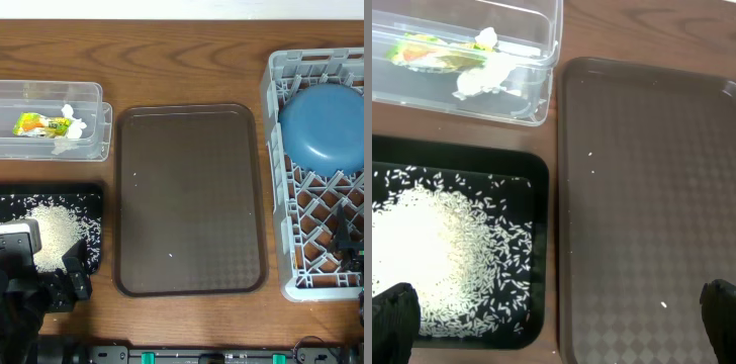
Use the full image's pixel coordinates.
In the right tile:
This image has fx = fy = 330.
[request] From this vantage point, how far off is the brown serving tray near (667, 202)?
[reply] Close to 39.2 centimeters.
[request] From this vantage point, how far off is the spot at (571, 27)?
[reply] Close to 50.5 centimeters.
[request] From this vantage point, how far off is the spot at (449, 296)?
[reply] Close to 30.4 centimeters.
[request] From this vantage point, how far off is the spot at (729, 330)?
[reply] Close to 8.2 centimeters.
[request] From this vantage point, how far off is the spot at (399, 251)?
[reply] Close to 31.4 centimeters.
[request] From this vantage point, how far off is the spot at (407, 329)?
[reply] Close to 9.0 centimeters.
